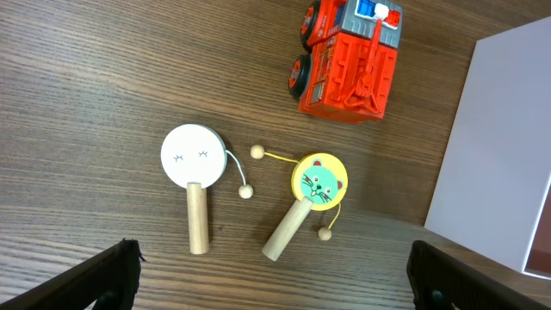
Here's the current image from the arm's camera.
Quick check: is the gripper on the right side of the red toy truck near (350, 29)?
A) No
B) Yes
A
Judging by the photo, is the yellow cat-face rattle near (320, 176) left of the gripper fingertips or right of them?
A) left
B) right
B
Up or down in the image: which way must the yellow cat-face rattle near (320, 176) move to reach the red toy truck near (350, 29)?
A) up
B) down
A
